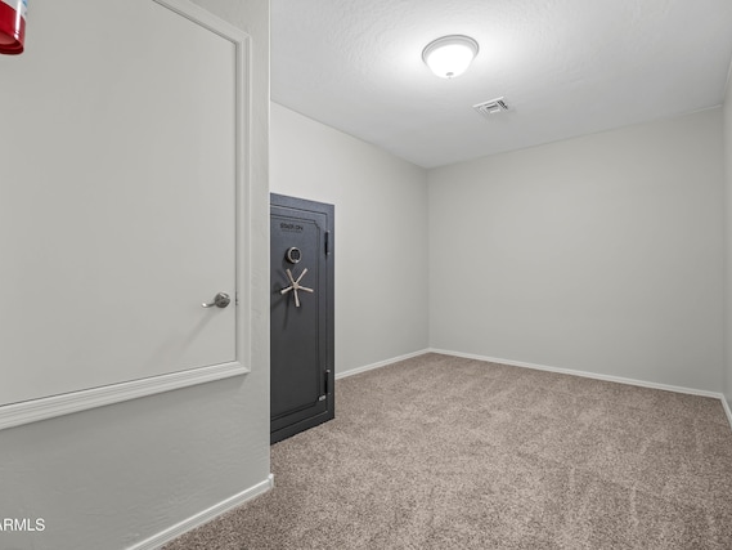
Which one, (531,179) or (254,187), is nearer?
(254,187)

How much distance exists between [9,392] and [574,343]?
4344mm

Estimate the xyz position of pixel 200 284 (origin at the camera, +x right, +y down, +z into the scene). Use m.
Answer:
(-0.71, 0.04, 1.59)

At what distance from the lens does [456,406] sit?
119 inches

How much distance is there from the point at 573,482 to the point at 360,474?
109 cm

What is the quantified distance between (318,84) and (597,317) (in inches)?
136

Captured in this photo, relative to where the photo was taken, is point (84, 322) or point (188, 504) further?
point (188, 504)

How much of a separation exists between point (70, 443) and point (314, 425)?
158cm

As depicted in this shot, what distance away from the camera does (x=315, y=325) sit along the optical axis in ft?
8.83

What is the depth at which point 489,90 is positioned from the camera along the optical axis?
298 centimetres

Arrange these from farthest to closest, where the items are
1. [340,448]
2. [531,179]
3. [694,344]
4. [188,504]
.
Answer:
[531,179]
[694,344]
[340,448]
[188,504]

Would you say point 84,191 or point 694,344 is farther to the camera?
point 694,344

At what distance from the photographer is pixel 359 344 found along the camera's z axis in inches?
161

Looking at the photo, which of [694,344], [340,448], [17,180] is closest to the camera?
[17,180]

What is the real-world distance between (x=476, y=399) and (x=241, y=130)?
271cm

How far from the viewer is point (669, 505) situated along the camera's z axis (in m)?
1.73

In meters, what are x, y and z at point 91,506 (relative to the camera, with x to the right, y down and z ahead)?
(-0.95, 0.80, 1.30)

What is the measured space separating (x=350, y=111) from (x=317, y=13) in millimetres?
1289

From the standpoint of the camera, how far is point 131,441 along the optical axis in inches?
54.7

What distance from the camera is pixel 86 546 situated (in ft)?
4.23

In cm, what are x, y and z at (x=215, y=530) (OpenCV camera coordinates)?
(-63, 106, 155)

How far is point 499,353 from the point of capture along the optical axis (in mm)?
4489

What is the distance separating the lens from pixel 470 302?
186 inches
